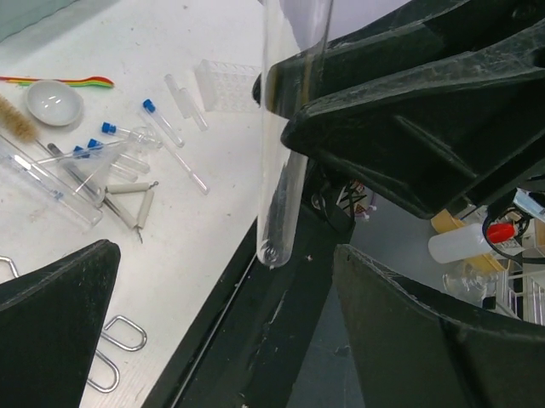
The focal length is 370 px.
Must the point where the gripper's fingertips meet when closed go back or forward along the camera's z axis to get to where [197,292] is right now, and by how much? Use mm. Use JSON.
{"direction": "forward", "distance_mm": 325}

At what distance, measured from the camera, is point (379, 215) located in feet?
2.44

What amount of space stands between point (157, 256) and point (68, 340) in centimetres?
37.0

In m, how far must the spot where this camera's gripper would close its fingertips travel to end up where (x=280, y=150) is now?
0.05

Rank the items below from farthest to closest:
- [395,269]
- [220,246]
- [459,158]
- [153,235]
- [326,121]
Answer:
1. [395,269]
2. [220,246]
3. [153,235]
4. [459,158]
5. [326,121]

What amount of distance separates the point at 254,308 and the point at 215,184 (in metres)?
0.19

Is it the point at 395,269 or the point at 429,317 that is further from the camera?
the point at 395,269

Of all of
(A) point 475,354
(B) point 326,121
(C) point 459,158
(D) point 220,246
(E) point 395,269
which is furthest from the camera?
(E) point 395,269

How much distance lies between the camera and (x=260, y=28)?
750 mm

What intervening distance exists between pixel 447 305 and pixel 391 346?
0.02m

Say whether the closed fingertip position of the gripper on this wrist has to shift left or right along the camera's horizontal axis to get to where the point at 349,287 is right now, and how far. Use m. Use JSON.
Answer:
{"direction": "right", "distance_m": 0.046}

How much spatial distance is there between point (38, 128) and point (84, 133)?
0.177 feet

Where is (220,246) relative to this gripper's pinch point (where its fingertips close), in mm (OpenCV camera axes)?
(-54, 42, 370)

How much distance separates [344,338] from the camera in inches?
22.95

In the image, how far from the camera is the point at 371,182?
13.7 cm

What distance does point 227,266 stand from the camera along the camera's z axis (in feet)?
1.69

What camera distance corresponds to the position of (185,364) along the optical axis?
17.01 inches

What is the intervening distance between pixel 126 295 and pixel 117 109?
0.26m

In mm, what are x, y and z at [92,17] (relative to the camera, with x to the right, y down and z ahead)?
(-272, -283, 531)

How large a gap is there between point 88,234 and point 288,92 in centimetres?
38.3

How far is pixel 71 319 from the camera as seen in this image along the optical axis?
0.338ft

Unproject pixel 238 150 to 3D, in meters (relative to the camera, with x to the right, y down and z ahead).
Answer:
(-0.056, -0.088, 0.601)

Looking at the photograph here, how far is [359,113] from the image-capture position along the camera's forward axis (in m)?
0.11

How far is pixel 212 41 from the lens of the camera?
65.8 cm

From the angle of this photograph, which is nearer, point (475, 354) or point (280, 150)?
point (475, 354)

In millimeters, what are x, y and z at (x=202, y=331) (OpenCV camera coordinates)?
(-90, 163, 459)

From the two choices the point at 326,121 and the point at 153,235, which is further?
the point at 153,235
